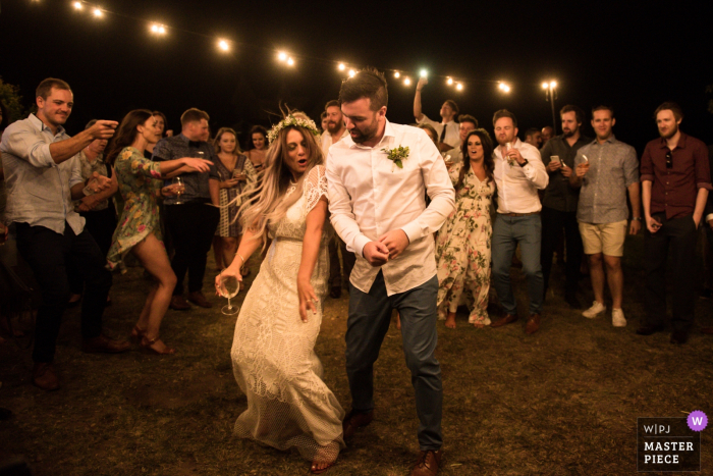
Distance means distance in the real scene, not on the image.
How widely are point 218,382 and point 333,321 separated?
5.08 feet

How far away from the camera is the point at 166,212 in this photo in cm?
495

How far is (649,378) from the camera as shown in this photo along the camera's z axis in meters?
3.58

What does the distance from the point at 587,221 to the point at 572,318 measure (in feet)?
3.36

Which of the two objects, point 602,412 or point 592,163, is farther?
point 592,163

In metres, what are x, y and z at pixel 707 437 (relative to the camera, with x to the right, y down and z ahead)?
(2.09, 1.19, 2.79)

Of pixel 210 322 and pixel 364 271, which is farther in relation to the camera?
pixel 210 322

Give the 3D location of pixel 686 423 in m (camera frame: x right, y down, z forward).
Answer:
(2.07, 1.17, 2.96)

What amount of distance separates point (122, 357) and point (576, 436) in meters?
3.50

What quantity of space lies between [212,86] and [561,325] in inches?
499

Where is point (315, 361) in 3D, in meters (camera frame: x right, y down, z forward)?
(-0.23, 0.68, 2.59)

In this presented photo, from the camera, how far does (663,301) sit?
445 centimetres

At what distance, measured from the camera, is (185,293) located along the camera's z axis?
225 inches

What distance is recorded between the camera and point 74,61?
13125 mm

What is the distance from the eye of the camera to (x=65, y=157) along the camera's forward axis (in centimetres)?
313

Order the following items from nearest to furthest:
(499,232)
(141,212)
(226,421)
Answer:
(226,421) < (141,212) < (499,232)

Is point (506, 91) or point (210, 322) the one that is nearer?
point (210, 322)

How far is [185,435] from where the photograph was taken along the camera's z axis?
2.87m

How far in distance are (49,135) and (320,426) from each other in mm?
2842

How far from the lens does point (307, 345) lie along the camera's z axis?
2.51m

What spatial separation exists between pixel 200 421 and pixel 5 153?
229 cm

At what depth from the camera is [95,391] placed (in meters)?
3.40

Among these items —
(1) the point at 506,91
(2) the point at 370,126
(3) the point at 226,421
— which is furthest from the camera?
(1) the point at 506,91
